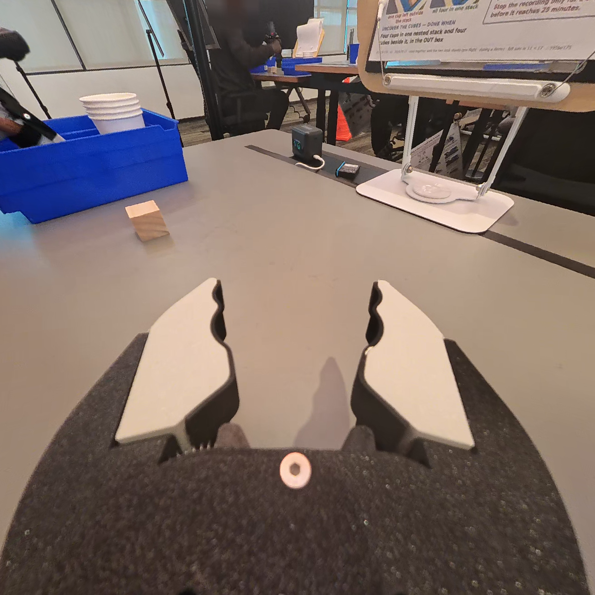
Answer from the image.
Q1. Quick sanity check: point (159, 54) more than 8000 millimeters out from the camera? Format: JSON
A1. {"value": false}

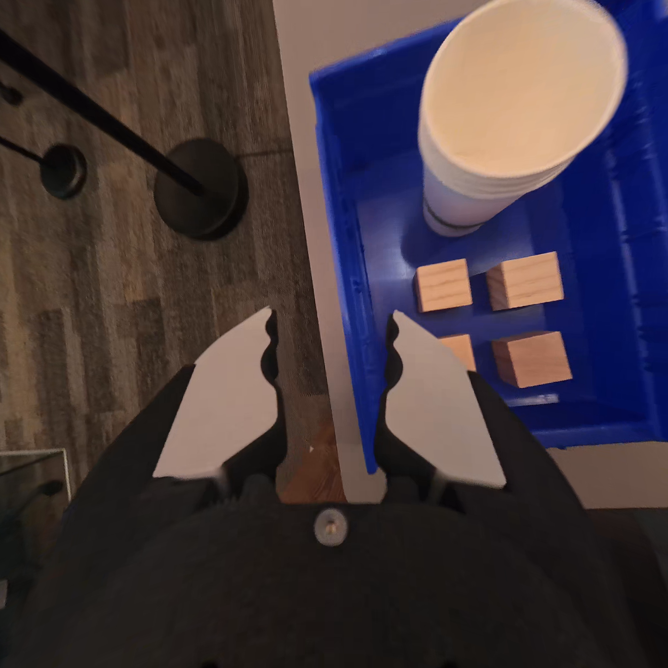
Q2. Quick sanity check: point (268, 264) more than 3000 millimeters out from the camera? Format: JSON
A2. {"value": false}

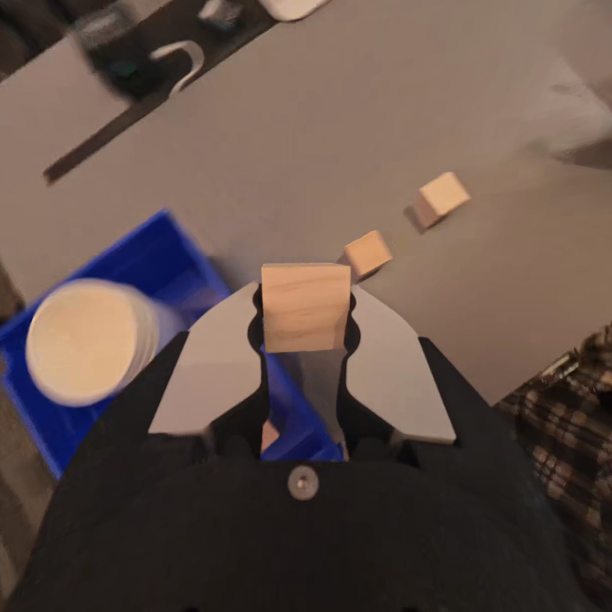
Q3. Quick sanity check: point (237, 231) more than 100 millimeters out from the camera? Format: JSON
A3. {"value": true}

